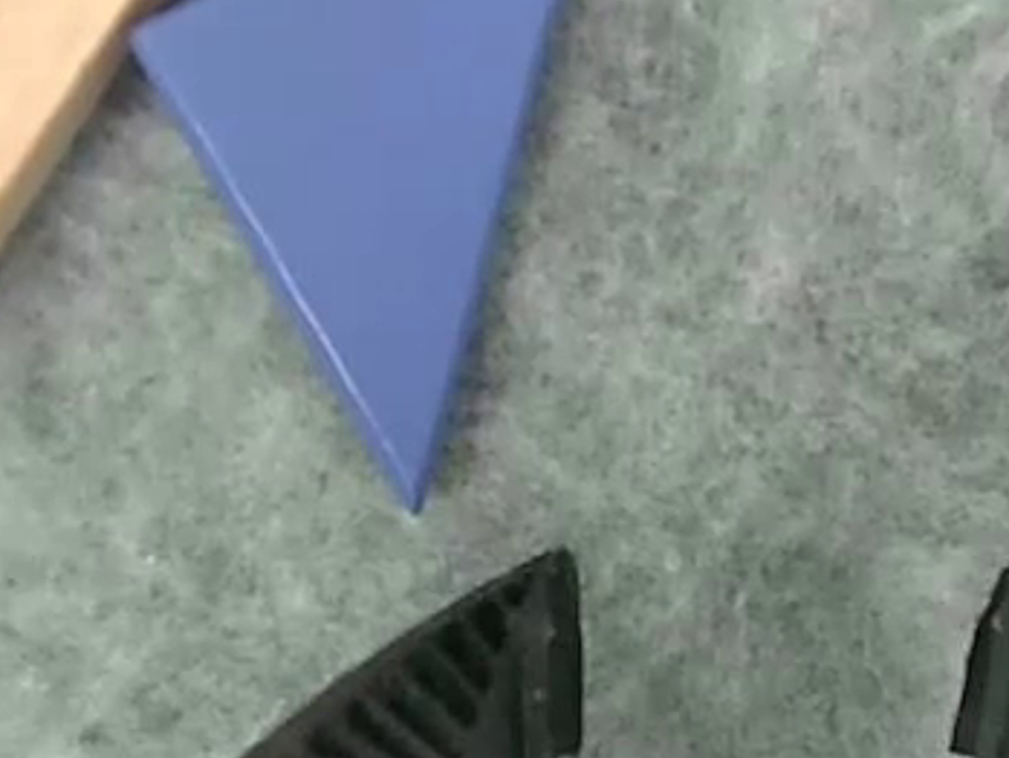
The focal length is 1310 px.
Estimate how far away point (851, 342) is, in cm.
13.6
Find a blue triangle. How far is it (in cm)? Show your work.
Position in the image: (351, 88)
Edge pixels: (147, 69), (513, 166)
Size in pixels = √((513 - 147)² + (166 - 69)²) = 379 px
Physical size ≈ 3.2 cm
Distance = focal length · physical size / size in pixels = 1310 · 3.2 / 379 = 11.1 cm
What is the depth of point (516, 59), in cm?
11.8
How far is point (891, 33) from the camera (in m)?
0.136
